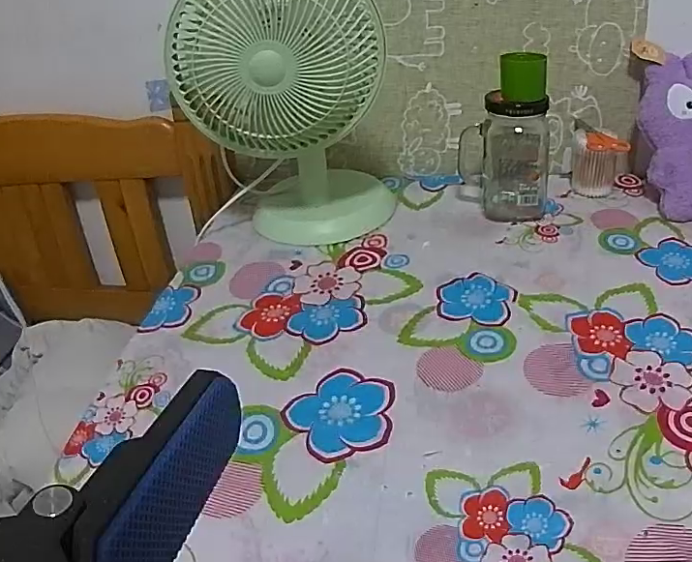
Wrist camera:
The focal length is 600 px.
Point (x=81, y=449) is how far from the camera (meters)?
0.427 meters.
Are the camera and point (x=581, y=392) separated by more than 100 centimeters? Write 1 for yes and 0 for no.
0
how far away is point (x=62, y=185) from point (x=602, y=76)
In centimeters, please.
81.3 centimeters.
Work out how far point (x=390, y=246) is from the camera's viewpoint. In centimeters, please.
64.2 centimeters.
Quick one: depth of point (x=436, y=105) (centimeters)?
74.0 centimeters.
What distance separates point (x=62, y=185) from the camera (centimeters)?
86.5 centimeters.
